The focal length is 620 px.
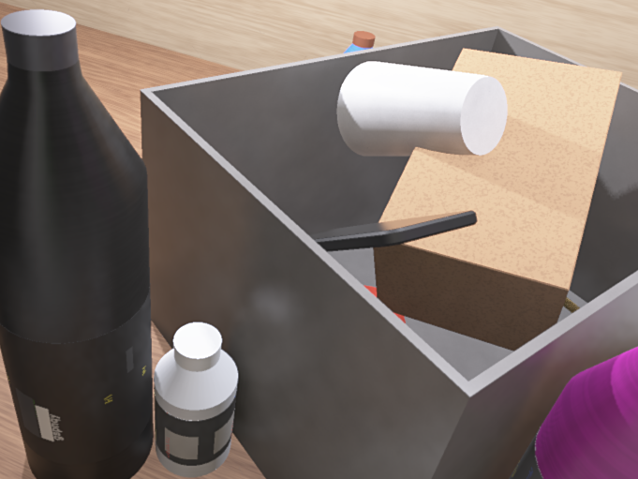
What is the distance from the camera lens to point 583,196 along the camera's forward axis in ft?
1.392

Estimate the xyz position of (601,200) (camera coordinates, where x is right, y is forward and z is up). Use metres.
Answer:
(0.275, 0.610, 0.038)

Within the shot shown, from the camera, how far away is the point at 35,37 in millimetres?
252

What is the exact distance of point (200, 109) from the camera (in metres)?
0.457

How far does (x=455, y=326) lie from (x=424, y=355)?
20.9 centimetres

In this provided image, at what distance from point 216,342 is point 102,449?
0.326ft

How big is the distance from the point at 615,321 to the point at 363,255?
334mm

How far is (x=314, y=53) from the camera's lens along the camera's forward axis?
44.94 inches

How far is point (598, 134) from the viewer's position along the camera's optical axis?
45.7 cm

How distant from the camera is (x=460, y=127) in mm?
431

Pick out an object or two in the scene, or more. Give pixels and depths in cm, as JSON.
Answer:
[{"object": "bottle", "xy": [194, 402], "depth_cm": 39.4}, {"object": "phone", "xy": [393, 233], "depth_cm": 31.2}, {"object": "cup", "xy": [420, 111], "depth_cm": 45.0}]

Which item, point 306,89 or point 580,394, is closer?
point 580,394

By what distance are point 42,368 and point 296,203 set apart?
12.07 inches

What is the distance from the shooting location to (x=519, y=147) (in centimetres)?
45.9

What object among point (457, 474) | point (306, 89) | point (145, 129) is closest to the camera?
point (457, 474)

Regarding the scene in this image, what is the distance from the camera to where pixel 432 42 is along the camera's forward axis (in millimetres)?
585

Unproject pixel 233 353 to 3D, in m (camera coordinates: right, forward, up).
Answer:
(-0.059, 0.430, -0.079)

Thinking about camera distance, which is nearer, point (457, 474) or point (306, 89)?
point (457, 474)
